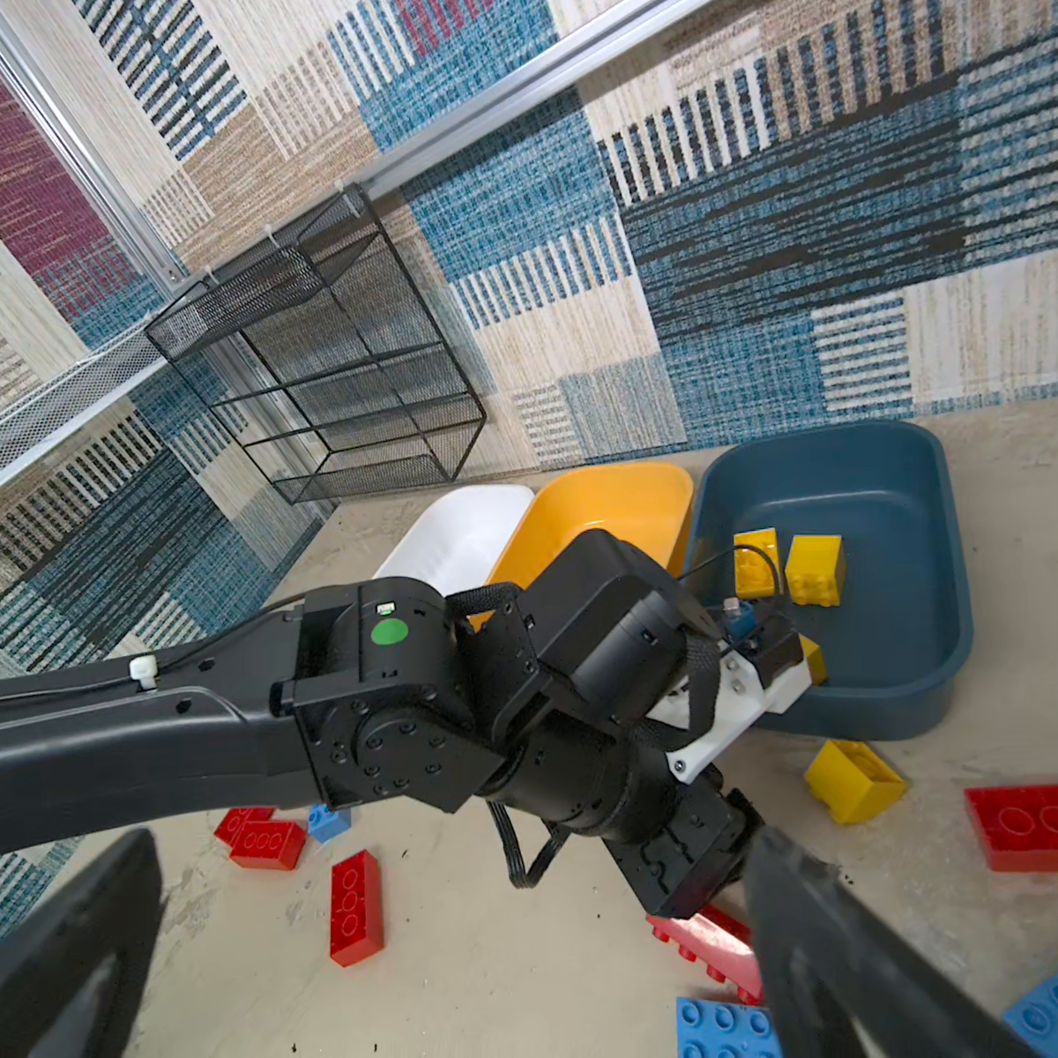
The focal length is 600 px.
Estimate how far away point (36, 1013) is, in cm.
6.6
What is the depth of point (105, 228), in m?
0.828
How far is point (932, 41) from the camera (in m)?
0.412
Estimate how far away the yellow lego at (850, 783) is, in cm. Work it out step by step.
Physical size ≈ 4.1 cm
Edge pixels: (828, 806), (877, 755)
Size in the image = √((877 - 828)² + (806 - 755)²) = 71 px
Depth = focal length · physical size / size in the image = 600 · 4.1 / 71 = 34.6 cm
